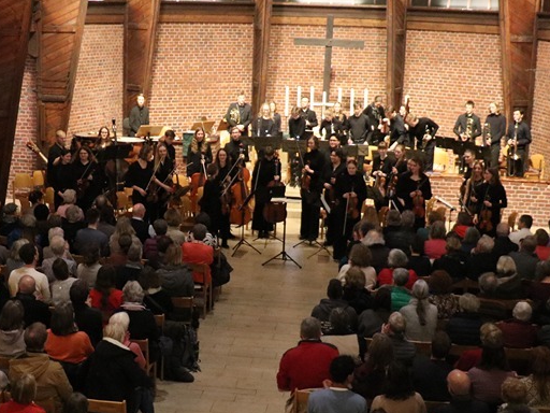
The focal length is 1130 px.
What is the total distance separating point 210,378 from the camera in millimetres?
11559

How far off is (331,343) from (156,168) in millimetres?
7225

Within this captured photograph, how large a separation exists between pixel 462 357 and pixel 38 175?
12259 mm

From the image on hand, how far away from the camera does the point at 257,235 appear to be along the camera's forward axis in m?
18.0

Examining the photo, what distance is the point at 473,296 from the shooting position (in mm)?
10191

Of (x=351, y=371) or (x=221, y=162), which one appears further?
(x=221, y=162)

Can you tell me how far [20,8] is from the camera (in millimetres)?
17168

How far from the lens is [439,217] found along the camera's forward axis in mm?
13754

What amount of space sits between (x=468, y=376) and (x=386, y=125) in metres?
14.1

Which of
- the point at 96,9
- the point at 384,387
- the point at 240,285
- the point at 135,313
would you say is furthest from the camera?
the point at 96,9

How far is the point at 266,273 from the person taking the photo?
1579 cm

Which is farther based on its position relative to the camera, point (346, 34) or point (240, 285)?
point (346, 34)

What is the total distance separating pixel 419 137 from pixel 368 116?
1186 millimetres

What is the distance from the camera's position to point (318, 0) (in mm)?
26404

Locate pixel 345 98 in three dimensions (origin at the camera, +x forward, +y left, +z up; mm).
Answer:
(26550, -1609, 2490)

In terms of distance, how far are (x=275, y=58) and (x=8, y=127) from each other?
33.6 feet

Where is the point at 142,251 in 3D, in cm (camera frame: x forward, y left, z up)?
(1247, 147, -49)

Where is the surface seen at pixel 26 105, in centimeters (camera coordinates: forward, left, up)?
(2075, 461, 187)

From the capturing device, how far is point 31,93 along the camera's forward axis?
2069 centimetres

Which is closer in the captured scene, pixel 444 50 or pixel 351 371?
pixel 351 371

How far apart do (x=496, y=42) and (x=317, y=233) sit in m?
9.80

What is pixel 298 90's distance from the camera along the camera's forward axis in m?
25.6

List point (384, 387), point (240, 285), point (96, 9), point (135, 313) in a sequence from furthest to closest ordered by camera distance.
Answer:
point (96, 9), point (240, 285), point (135, 313), point (384, 387)
